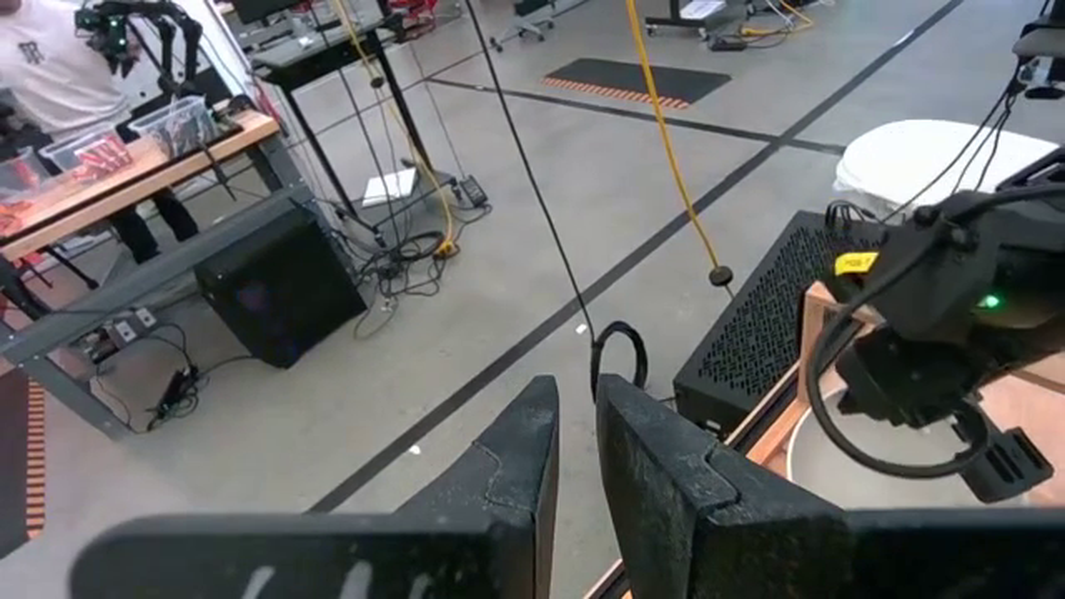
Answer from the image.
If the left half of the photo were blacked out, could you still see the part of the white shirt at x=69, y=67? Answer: no
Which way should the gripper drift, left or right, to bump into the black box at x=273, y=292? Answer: left
